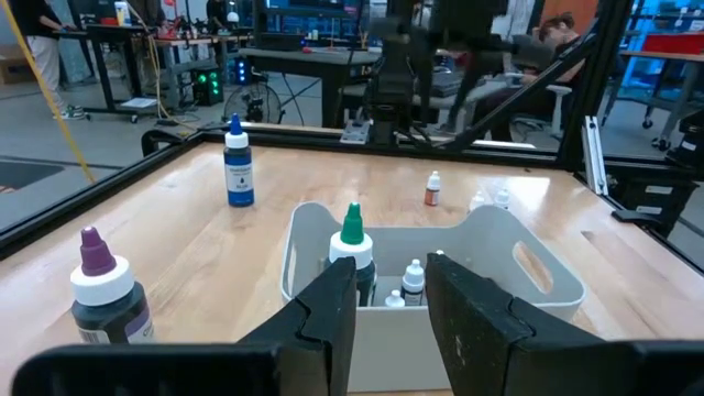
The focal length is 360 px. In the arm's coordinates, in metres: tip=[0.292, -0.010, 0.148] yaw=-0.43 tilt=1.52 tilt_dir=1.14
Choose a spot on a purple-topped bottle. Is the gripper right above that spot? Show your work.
Purple-topped bottle: pixel (103, 288)
Where the gripper would land: below the image
Offset right in the image ≈ -0.135 m
Offset up in the image ≈ 0.055 m
Image right, in the arm's axes = (cos(yaw), sin(yaw)) = (cos(-0.43), sin(-0.43)) = (0.909, -0.417)
Image up, in the arm's axes = (-sin(yaw), cos(yaw)) = (0.417, 0.909)
Move = offset right · image right + offset up · image up = -0.135 · (0.909, -0.417) + 0.055 · (0.417, 0.909) = (-0.100, 0.106) m
Target = tip + move = (0.292, -0.010) + (-0.100, 0.106) = (0.192, 0.096) m
Length of the move = √((-0.100)² + 0.106²) = 0.146 m
Lined up (within 0.02 m)? 0.146 ≥ 0.02, so no
